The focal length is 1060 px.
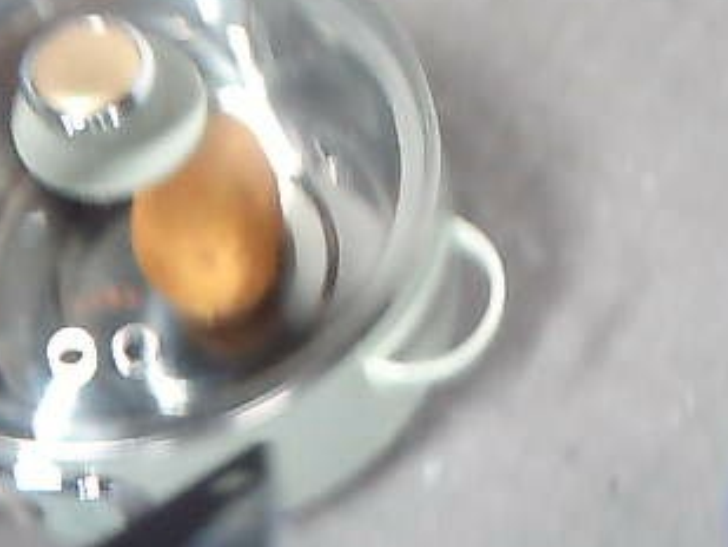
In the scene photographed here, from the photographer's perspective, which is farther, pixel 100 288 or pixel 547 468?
pixel 100 288

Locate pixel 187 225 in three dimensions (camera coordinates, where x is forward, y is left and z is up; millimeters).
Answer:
(459, 73, 20)

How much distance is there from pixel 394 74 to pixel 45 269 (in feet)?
0.658

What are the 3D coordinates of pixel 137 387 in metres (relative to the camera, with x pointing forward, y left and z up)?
(0.491, 0.099, -0.051)

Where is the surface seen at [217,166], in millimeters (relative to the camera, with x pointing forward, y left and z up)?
(468, 62, 46)

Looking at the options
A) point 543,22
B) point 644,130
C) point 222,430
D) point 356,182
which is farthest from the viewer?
point 543,22

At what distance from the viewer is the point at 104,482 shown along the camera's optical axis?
410 millimetres

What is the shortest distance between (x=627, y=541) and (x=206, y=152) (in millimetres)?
258

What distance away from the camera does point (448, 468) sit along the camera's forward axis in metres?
0.507

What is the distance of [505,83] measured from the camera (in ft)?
1.970

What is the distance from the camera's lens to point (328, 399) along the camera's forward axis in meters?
0.408

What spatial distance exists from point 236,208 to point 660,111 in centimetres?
25.7

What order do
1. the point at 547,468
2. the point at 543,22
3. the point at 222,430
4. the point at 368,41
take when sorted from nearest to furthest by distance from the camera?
the point at 222,430, the point at 368,41, the point at 547,468, the point at 543,22

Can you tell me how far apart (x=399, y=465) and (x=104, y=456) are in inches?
6.38

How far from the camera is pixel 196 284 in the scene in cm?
46.5

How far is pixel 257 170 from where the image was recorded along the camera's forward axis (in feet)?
1.558

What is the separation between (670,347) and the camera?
1.705 feet

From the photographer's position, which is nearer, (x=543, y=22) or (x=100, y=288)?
(x=100, y=288)

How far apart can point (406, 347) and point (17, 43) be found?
22.0 centimetres

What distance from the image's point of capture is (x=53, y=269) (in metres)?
0.536

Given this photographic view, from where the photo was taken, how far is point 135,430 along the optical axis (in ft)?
1.291

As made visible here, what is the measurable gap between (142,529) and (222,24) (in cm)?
42.4

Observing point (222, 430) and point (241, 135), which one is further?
point (241, 135)
